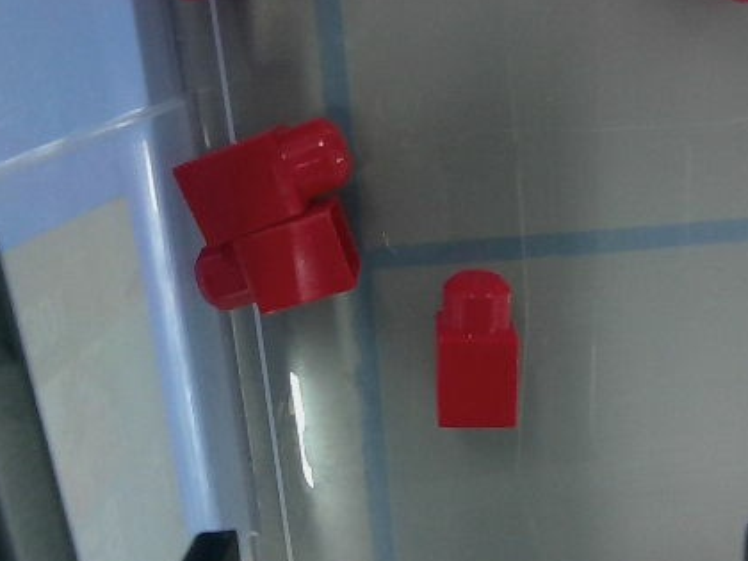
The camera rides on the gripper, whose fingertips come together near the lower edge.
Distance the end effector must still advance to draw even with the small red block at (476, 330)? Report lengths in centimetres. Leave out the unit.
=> 16.6
